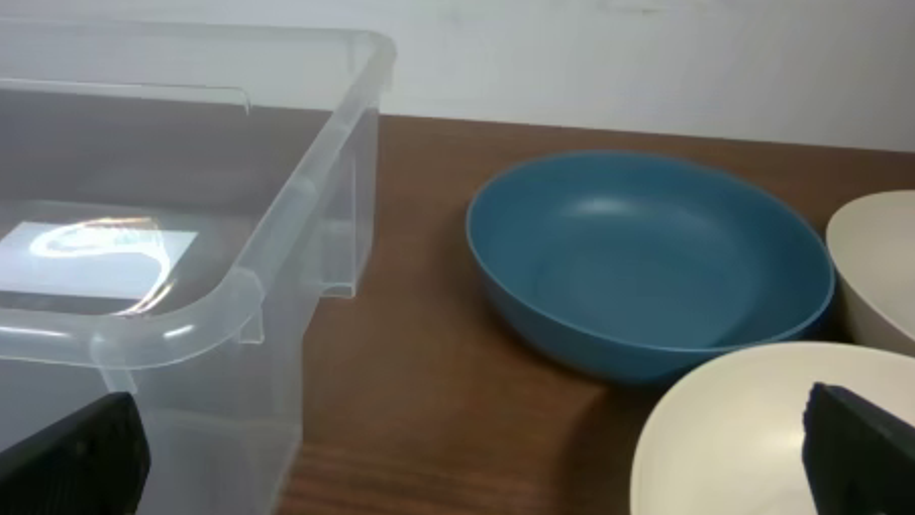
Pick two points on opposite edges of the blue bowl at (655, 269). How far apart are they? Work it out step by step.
Physical span ≈ 18.8 cm
Edges: (479, 267), (831, 267)
Apparent span = 831 − 479 = 352 px
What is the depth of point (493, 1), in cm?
57.3
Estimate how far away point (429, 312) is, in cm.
38.0
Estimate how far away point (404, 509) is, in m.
0.271
